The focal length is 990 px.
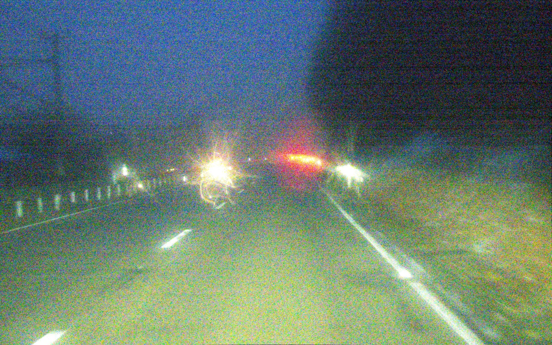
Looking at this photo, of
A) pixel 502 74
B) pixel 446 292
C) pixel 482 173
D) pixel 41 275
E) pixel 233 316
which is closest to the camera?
pixel 233 316

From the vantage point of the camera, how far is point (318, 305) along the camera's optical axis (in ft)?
33.5

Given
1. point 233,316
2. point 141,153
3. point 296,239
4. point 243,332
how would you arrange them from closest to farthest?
point 243,332, point 233,316, point 296,239, point 141,153

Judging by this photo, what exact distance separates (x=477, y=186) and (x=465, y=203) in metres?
0.94

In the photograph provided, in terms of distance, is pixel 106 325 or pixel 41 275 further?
pixel 41 275

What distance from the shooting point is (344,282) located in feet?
39.3

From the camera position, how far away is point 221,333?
333 inches

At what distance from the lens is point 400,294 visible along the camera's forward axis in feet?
35.7

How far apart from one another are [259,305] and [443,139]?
27197mm

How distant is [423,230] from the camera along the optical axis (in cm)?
1839

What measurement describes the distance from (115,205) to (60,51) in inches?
411

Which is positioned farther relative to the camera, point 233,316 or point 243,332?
point 233,316

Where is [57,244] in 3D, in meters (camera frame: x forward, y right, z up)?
(16.97, -3.72, -1.30)

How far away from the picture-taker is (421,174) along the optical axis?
97.9 feet

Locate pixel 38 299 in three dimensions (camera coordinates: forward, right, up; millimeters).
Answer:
(10491, -2508, -1384)

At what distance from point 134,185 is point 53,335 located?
3226 cm

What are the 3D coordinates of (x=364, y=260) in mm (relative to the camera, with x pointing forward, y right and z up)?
(14417, 1326, -1329)

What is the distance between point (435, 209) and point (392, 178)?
14915 millimetres

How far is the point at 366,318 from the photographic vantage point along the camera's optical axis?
9.26m

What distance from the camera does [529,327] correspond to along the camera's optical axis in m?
8.16

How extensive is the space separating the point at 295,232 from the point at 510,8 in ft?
40.5

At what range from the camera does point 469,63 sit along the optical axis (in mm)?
32200

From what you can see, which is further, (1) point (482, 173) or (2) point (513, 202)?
(1) point (482, 173)
